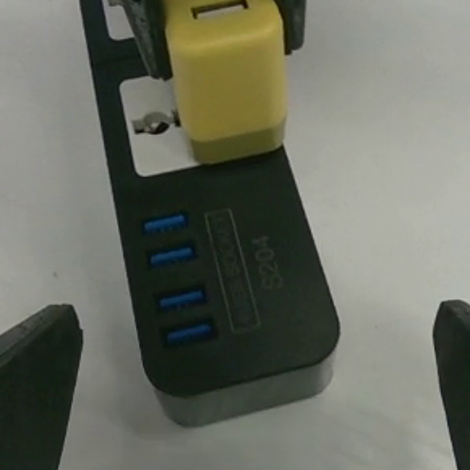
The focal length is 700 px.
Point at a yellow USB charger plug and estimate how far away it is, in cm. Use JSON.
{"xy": [224, 25], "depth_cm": 15.3}
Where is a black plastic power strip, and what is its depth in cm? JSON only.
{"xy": [234, 313], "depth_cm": 17.2}
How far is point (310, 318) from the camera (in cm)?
17.1
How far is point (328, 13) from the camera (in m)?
0.270
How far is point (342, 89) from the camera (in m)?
0.250
